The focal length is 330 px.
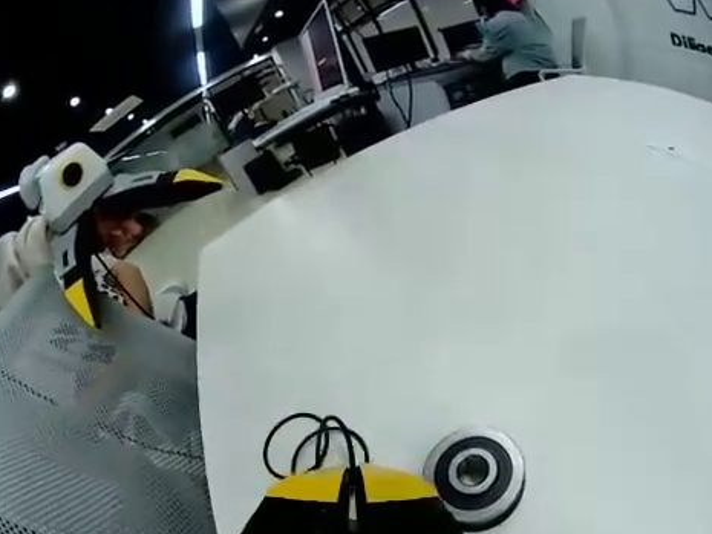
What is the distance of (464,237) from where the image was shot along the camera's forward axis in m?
0.255

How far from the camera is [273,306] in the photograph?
0.939ft

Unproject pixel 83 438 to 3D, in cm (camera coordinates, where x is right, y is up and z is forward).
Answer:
(-17.9, -10.4, 13.2)

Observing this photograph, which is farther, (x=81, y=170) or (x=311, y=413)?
(x=81, y=170)

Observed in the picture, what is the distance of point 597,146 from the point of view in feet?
1.001

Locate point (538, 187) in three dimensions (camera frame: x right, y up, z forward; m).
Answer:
(0.177, 0.083, 0.275)

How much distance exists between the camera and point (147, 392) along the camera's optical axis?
21.3 cm

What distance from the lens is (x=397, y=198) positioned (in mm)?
365

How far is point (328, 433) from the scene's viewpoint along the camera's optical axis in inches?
6.24

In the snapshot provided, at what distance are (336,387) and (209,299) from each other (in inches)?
9.66

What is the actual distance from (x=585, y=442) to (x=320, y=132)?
3.637 metres

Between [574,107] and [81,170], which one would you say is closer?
[81,170]

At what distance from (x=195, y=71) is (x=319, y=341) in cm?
525.6

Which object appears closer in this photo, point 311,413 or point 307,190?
point 311,413

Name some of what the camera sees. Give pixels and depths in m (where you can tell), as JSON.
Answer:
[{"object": "grey mesh chair", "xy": [54, 458]}, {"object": "wheel", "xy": [473, 473], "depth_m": 0.099}, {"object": "rings", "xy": [314, 439]}]

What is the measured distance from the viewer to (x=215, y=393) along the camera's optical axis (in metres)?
0.222

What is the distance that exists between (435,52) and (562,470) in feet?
14.258

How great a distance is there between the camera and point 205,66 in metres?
3.842
